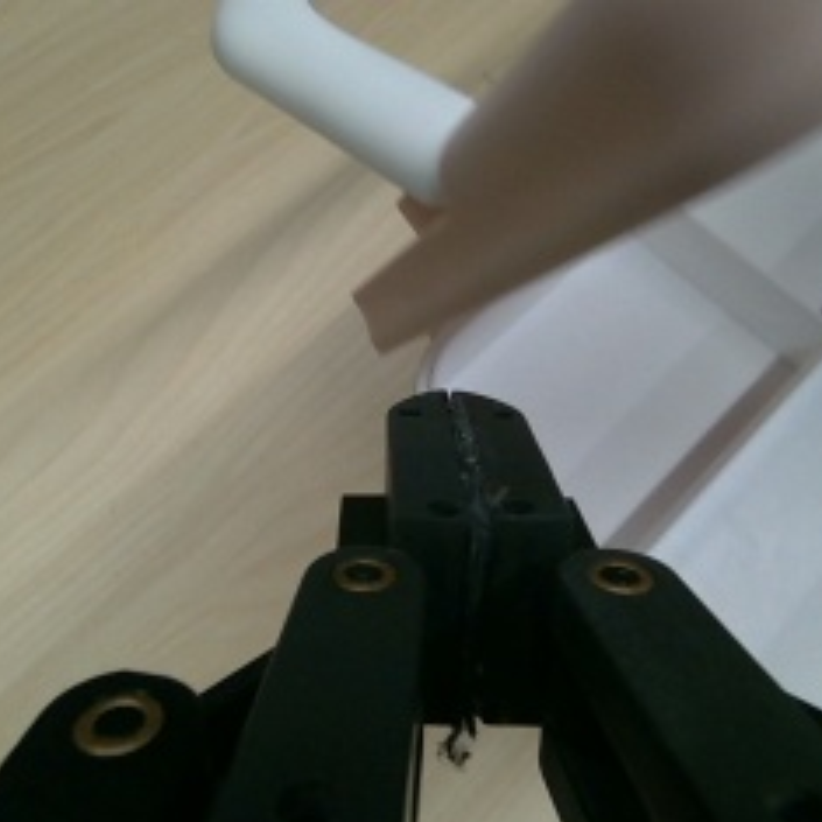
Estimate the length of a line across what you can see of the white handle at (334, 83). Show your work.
True size: about 1.8 cm
Opposite edges: (308, 129), (358, 44)
Apparent size = sqrt((358 - 308)^2 + (129 - 44)^2) = 99 px
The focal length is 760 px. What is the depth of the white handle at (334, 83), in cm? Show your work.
Distance from the camera = focal length * true size / apparent size = 760 * 1.8 / 99 = 13.8 cm
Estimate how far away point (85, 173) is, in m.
0.381
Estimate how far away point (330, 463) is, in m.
0.330
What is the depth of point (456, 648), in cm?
8.3
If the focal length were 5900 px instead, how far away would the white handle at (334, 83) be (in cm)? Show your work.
Distance from the camera = focal length * true size / apparent size = 5900 * 1.8 / 99 = 107.3 cm
